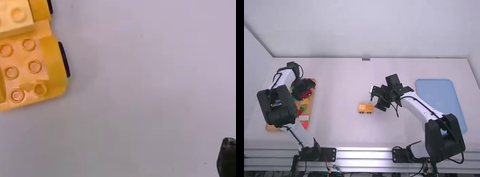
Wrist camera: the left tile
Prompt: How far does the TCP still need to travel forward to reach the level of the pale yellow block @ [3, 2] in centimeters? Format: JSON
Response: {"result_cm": 9.3}

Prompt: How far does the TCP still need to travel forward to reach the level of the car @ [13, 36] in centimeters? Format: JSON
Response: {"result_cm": 9.9}

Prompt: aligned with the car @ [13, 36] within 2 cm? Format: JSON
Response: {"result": false}

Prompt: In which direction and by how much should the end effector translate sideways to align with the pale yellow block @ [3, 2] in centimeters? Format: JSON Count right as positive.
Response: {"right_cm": -5.3}

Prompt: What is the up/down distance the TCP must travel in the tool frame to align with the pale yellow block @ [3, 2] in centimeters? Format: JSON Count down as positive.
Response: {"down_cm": -3.1}

